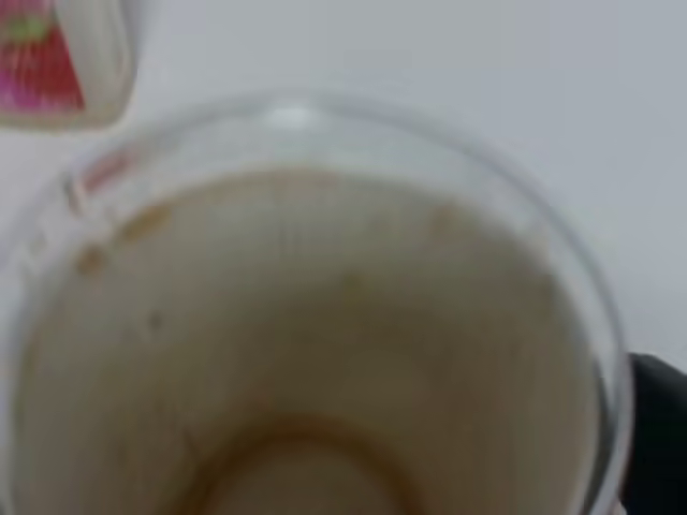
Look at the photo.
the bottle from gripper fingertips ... 161 millimeters
